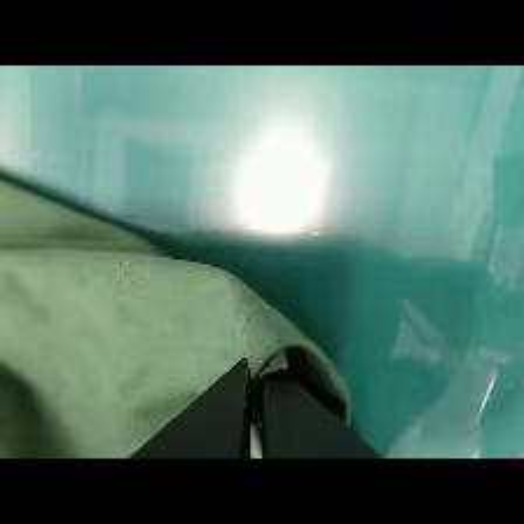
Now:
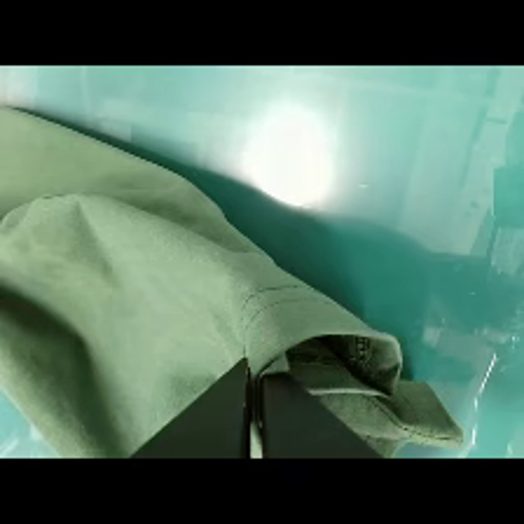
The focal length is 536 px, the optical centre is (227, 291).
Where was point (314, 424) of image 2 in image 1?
on the gripper
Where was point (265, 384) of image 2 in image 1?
on the gripper
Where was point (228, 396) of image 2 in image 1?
on the gripper
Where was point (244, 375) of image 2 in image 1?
on the gripper
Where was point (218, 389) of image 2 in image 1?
on the gripper
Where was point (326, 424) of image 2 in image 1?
on the gripper
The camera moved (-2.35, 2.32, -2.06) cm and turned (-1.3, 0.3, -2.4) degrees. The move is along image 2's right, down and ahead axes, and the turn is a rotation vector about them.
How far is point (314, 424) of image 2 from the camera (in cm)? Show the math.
Same point in image 1: it moves with the camera, so can't triangulate
Depth ≈ 11.8 cm
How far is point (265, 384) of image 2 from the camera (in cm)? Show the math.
Same point in image 1: it moves with the camera, so can't triangulate
Depth ≈ 14.4 cm
